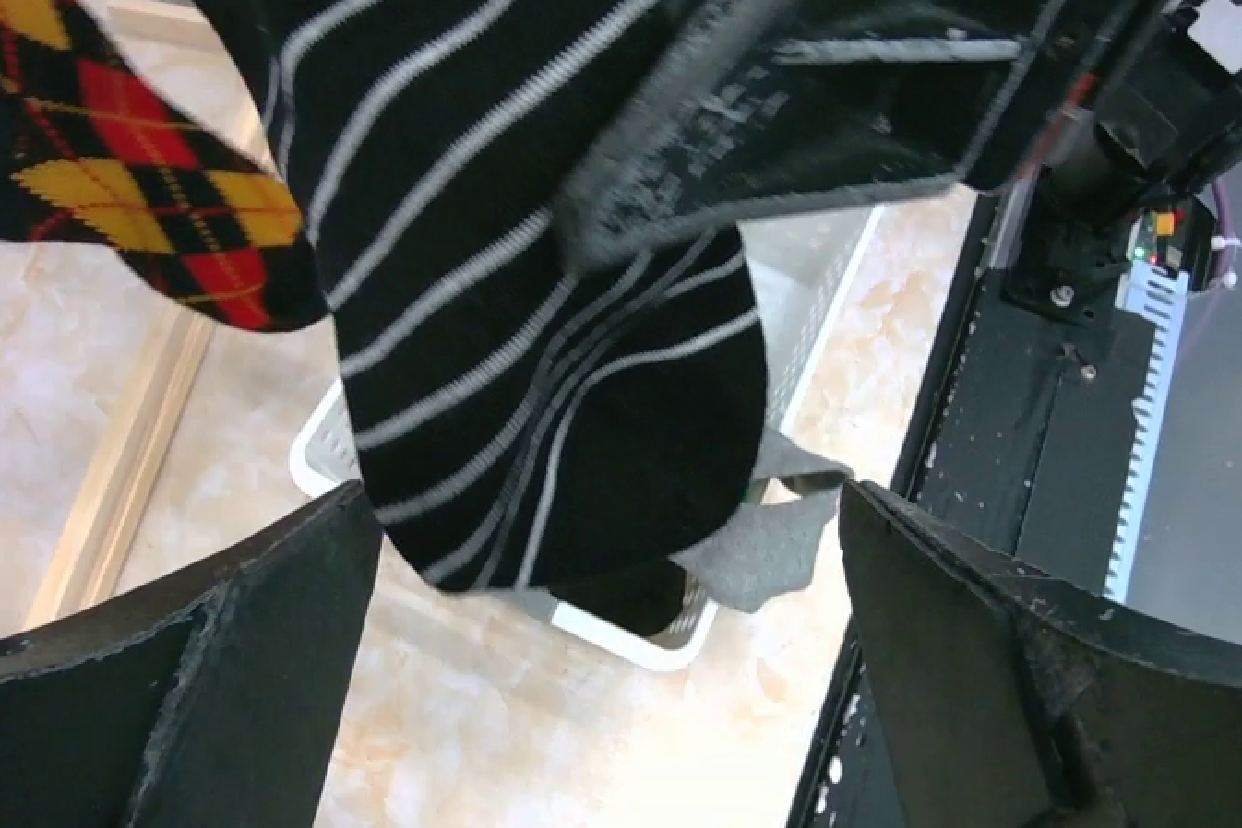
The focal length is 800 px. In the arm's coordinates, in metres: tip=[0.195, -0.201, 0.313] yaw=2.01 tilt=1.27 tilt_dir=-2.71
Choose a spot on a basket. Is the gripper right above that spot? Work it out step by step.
Basket: pixel (809, 248)
Where the gripper would land: (607, 503)
Error right in the picture: about 0.134 m
Error up in the picture: about 0.241 m
Picture right, in the arm's axes = (cos(yaw), sin(yaw)) = (cos(2.01), sin(2.01)) = (-0.425, 0.905)
Picture up, in the arm's axes = (-sin(yaw), cos(yaw)) = (-0.905, -0.425)
Move = error right * picture right + error up * picture up = 0.134 * (-0.425, 0.905) + 0.241 * (-0.905, -0.425) = (-0.275, 0.019) m
Target = tip + move = (0.195, -0.201) + (-0.275, 0.019) = (-0.080, -0.182) m
Length of the move = sqrt((-0.275)^2 + 0.019^2) = 0.276 m
Lined up (within 0.02 m)? 0.276 >= 0.02, so no
